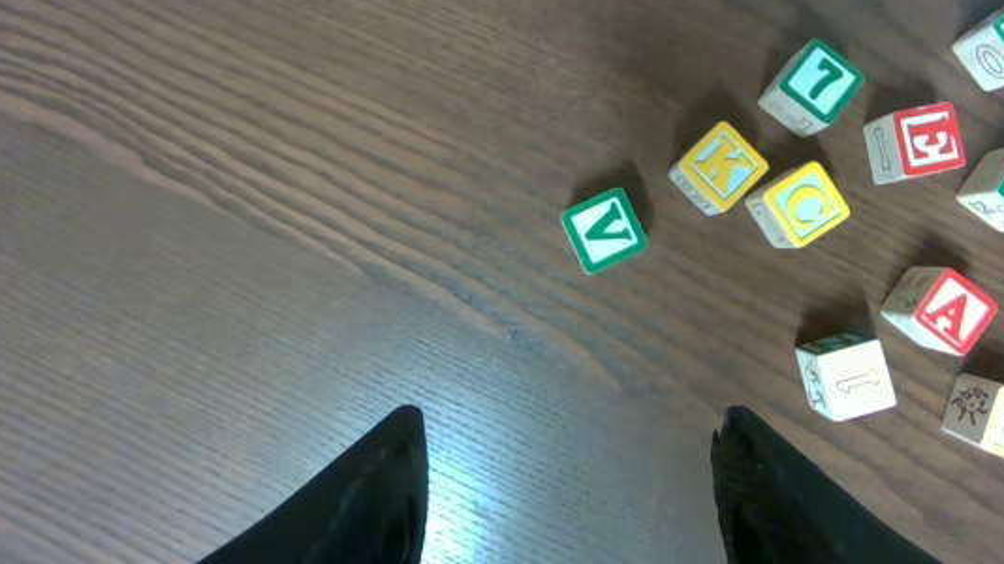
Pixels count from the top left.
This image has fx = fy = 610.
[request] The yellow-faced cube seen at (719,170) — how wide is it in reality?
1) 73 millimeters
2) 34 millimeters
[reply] 2
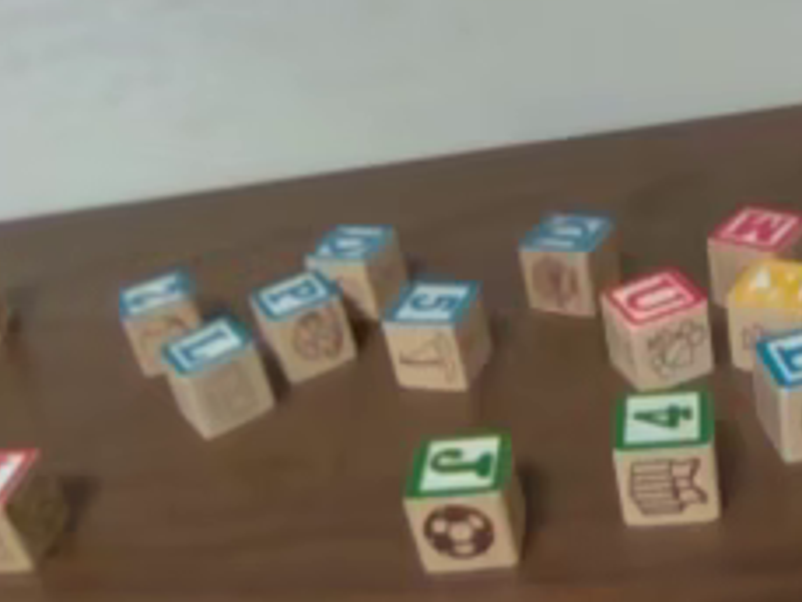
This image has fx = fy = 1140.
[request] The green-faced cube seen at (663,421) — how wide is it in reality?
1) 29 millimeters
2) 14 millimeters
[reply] 1
